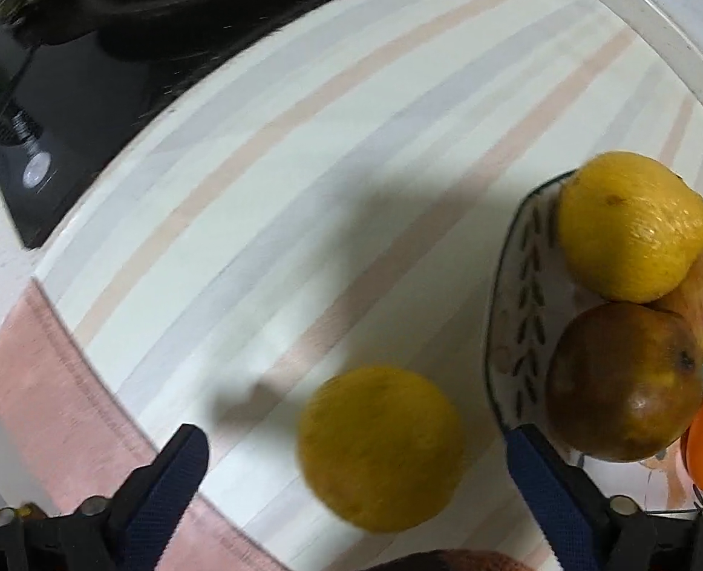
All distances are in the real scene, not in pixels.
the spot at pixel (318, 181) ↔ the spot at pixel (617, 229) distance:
4.9 in
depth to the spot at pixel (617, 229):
4.0 in
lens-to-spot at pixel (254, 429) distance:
5.7 in
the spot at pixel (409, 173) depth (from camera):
6.5 in
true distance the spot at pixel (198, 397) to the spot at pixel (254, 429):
1.1 in
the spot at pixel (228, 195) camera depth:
6.3 in
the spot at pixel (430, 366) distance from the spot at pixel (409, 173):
3.5 in
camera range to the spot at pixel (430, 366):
6.0 in
